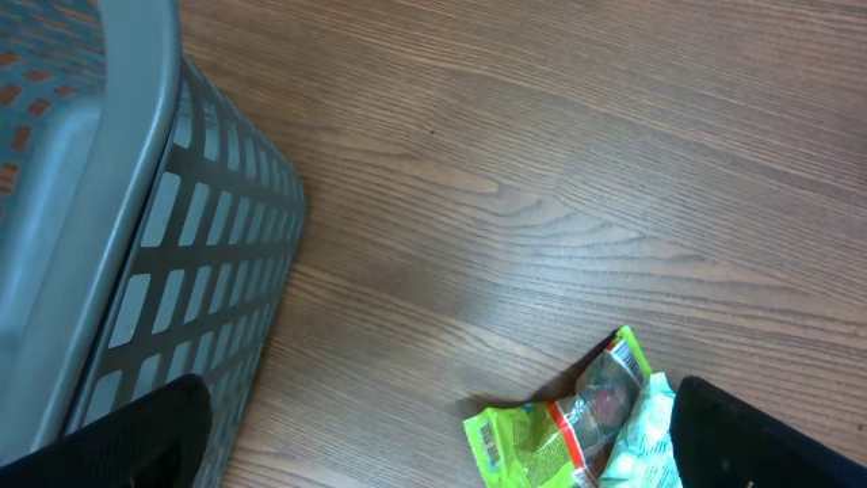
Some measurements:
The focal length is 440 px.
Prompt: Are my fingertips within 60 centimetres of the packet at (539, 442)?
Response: yes

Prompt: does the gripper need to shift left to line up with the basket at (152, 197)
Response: yes

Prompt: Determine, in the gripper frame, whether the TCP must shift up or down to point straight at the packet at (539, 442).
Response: down

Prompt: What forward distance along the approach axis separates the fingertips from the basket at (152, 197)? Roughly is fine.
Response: approx. 3 centimetres

